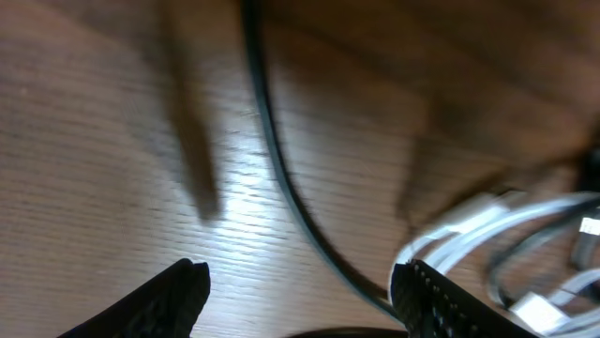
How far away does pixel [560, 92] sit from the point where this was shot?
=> Around 87 millimetres.
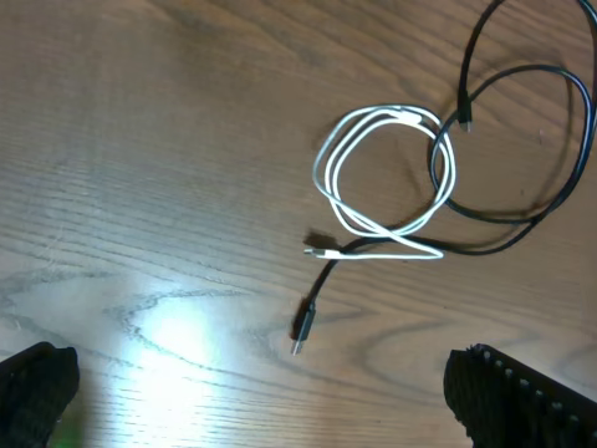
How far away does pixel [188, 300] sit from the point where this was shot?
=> Around 311 millimetres.
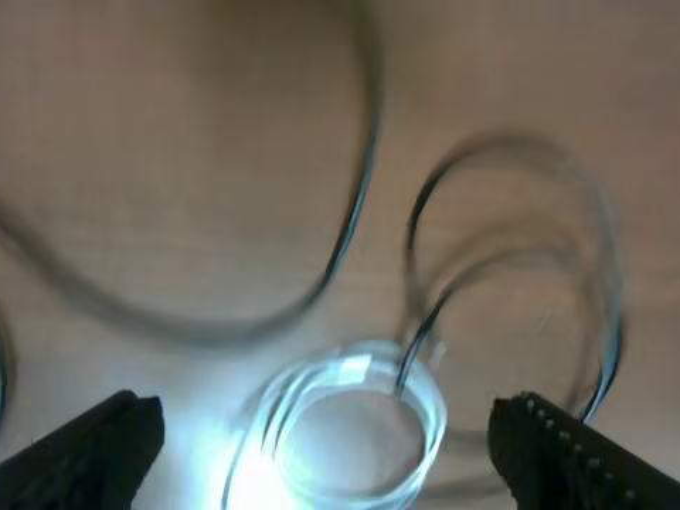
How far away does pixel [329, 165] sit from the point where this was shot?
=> Around 252 millimetres.
